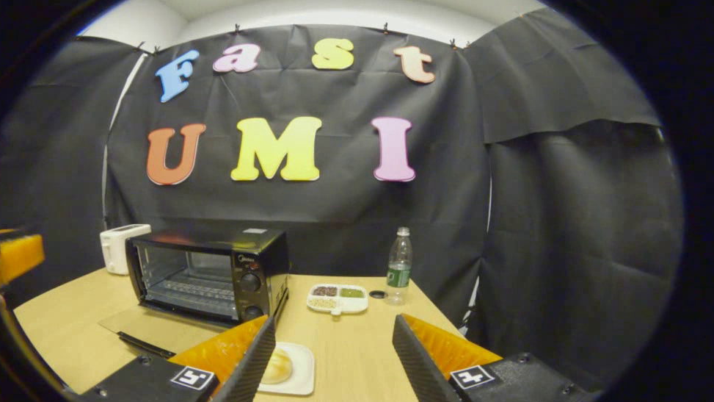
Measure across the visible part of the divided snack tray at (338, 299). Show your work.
Physical size ≈ 15.8 cm
Edges: (307, 299), (368, 299)
Size in pixels = 368 − 307 = 61 px
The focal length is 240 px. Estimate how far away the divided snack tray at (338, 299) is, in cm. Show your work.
Distance = focal length × physical size / size in pixels = 240 × 15.8 / 61 = 62.2 cm
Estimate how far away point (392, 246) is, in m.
0.584
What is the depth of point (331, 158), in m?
0.877
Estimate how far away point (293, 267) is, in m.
0.905
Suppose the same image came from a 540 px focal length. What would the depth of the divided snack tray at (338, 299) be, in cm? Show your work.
Distance = focal length × physical size / size in pixels = 540 × 15.8 / 61 = 139.9 cm
